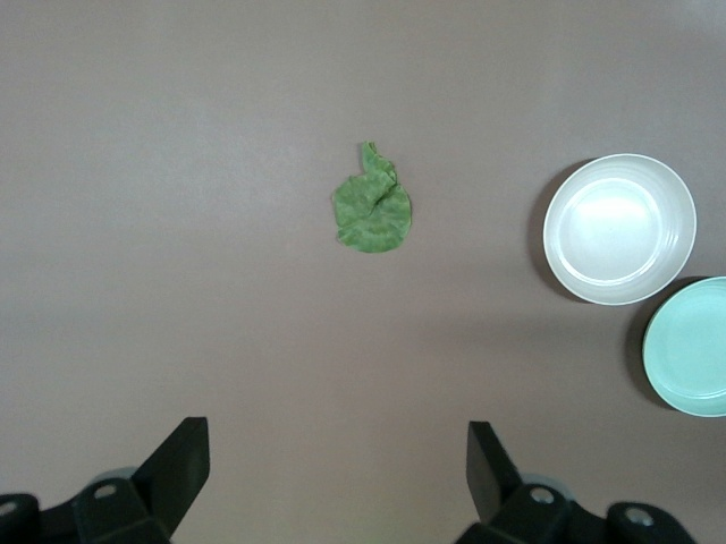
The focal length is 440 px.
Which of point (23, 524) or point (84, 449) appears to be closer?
point (23, 524)

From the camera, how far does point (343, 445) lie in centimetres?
64.4

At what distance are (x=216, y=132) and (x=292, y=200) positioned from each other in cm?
13.4

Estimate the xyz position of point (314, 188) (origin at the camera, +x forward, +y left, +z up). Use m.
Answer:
(0.592, 0.070, 0.119)

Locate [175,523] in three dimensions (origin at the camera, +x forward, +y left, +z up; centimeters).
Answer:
(12.5, 5.5, -7.0)

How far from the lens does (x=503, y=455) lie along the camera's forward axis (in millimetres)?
128

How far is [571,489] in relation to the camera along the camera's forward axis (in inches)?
25.42

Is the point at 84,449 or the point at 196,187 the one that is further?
the point at 84,449

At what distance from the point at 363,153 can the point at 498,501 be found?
20.34 inches

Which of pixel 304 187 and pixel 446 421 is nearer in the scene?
pixel 304 187

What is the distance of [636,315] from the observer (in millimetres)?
608

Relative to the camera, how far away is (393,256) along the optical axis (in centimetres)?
60.3

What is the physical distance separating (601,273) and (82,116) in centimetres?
73.0

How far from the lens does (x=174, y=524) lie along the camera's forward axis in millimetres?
124

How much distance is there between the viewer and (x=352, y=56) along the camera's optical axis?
0.567m

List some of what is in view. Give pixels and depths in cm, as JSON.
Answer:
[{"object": "beige plate", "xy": [619, 229], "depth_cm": 58.3}, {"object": "lettuce", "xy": [371, 213], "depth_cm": 59.0}]

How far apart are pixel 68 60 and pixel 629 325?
2.752 ft

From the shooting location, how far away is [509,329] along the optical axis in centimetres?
61.5
